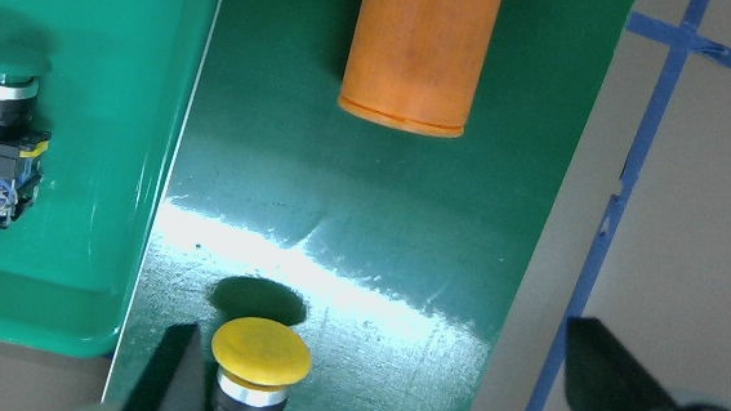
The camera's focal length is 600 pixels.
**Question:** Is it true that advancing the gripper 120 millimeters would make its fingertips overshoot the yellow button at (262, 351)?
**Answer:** yes

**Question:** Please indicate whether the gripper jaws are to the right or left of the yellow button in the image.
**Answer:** right

